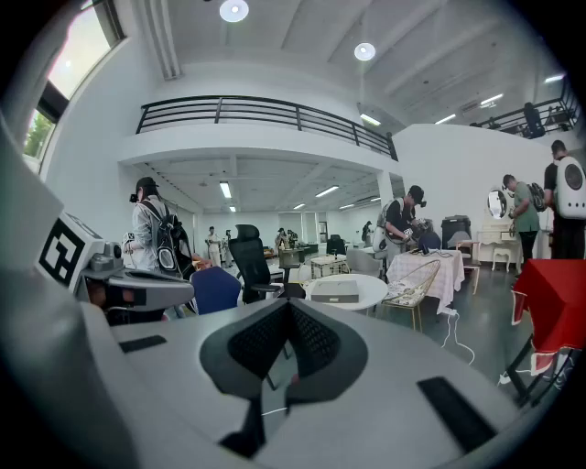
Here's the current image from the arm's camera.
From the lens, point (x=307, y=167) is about 320 cm away.
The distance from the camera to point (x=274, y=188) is 453 cm.
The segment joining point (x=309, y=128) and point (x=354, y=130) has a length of 136 cm.
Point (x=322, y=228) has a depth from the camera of 605 cm.
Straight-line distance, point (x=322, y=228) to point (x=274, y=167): 373 cm.
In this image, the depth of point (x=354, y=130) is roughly 283 cm.
